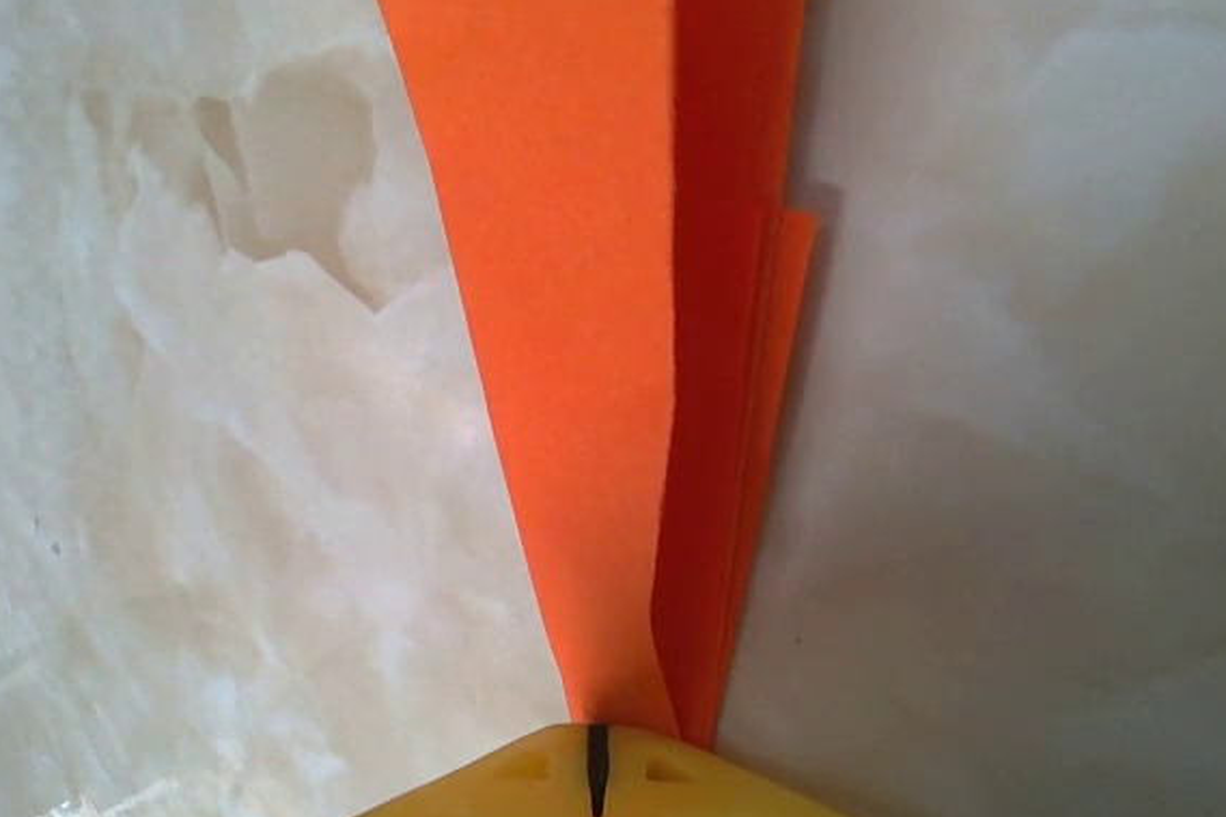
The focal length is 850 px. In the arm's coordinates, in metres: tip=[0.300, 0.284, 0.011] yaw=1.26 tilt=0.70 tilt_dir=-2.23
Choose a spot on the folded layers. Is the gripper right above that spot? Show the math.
Folded layers: at (576, 251)
Going straight down, the gripper lands at: (617, 760)
Gap right in the image ≈ -0.001 m
Gap up in the image ≈ 0.055 m
Image right, in the arm's axes = (cos(yaw), sin(yaw)) = (cos(1.26), sin(1.26)) = (0.306, 0.952)
Image up, in the arm's axes = (-sin(yaw), cos(yaw)) = (-0.952, 0.306)
Move = gap right · image right + gap up · image up = -0.001 · (0.306, 0.952) + 0.055 · (-0.952, 0.306) = (-0.053, 0.016) m
Target = tip + move = (0.300, 0.284) + (-0.053, 0.016) = (0.247, 0.300) m
Length of the move = √((-0.053)² + 0.016²) = 0.055 m
Lined up (within 0.02 m)? 0.055 ≥ 0.02, so no
